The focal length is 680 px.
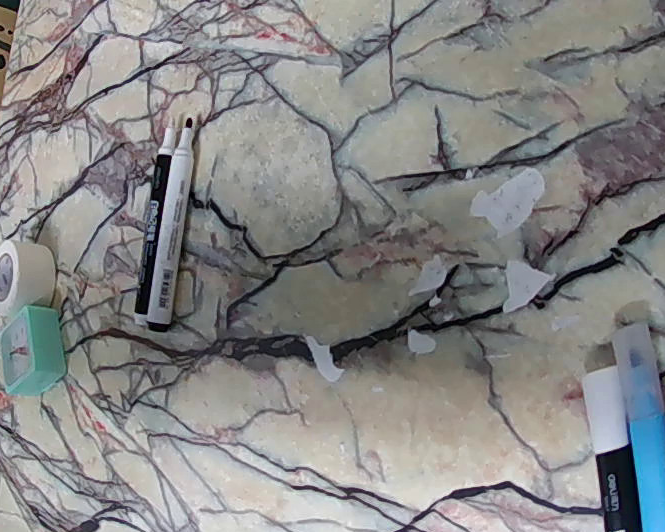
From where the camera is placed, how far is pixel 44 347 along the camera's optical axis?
0.498 metres

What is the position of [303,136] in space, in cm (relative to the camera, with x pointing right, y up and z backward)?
(-1.6, 7.0, -36.5)

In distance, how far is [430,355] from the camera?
29.8 cm

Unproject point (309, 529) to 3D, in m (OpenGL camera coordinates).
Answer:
(-0.008, -0.136, -0.328)

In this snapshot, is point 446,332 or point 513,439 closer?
point 513,439

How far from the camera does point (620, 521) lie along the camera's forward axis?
217mm

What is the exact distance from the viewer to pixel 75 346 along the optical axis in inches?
19.51

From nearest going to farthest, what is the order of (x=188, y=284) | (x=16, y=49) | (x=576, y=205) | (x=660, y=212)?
(x=660, y=212) → (x=576, y=205) → (x=188, y=284) → (x=16, y=49)

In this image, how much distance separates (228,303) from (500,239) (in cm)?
17.2

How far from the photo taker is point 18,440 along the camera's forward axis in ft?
1.809

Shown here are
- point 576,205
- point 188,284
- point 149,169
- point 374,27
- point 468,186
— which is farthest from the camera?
point 149,169

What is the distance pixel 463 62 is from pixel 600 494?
200mm

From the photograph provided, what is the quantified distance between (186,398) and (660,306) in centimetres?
28.0

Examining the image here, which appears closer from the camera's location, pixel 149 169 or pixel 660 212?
pixel 660 212

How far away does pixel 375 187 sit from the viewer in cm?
32.9

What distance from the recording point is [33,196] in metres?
0.580

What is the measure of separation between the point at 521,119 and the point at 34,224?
1.507 ft

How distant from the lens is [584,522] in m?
0.239

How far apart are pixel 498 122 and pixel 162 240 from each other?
0.735 feet

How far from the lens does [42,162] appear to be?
0.579 m

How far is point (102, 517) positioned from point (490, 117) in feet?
1.243

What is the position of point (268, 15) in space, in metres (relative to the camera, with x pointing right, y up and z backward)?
(-0.038, 0.154, -0.396)

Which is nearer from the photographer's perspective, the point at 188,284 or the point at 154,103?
the point at 188,284
